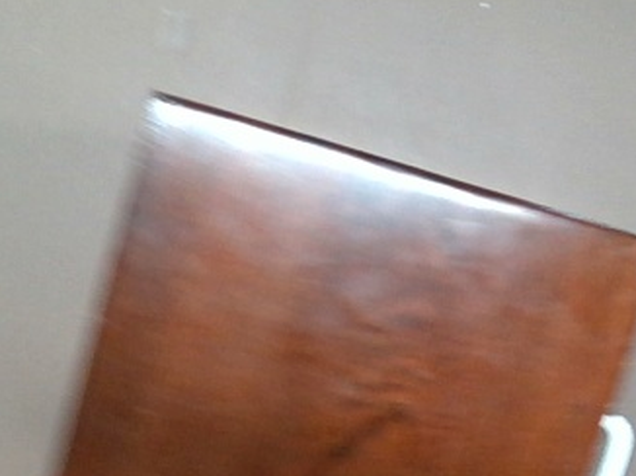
**At what distance from the camera does the spot at pixel (529,20) appear?**
roughly 57.8 centimeters

**At what distance from the camera does the spot at pixel (480,119) appear?**
roughly 57.7 centimeters

**At what distance from the camera does the spot at pixel (272,309) appear?**
roughly 36.5 centimeters

**At what distance from the camera does the spot at pixel (178,279) appear?**
roughly 36.6 centimeters

**At what distance from the camera does the spot at pixel (86,4) appear?**
roughly 58.5 centimeters

**At what distance from the camera does the spot at pixel (400,158) appear?**
roughly 57.7 centimeters

